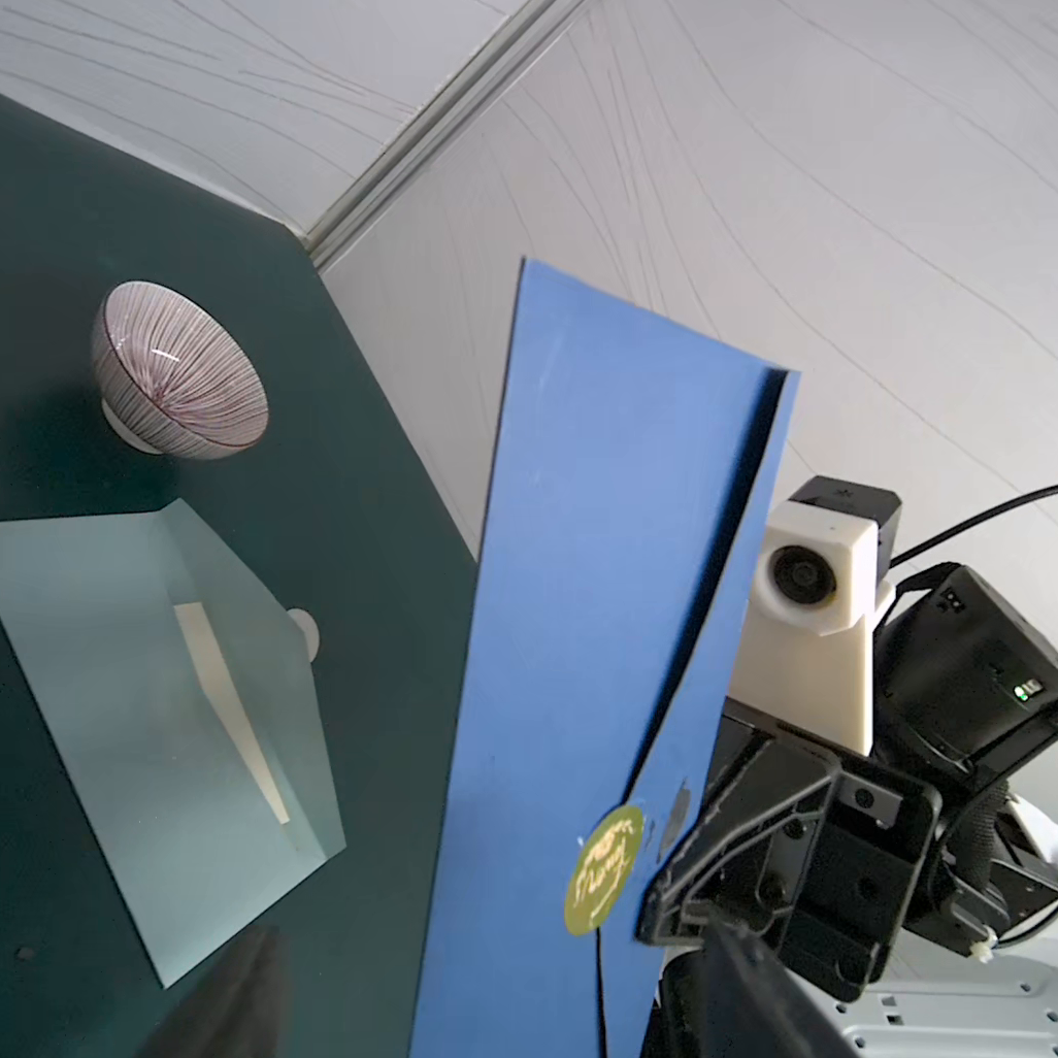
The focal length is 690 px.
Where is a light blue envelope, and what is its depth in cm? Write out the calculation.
Location: (197, 764)
Edges: (103, 517), (272, 902)
Span in the image = sqrt((272 - 103)^2 + (902 - 517)^2) = 420 px
Physical span ≈ 22.0 cm
Distance from the camera = focal length * physical span / span in the image = 690 * 22.0 / 420 = 36.1 cm
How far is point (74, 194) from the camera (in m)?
0.53
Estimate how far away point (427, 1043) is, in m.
0.11
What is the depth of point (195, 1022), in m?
0.08
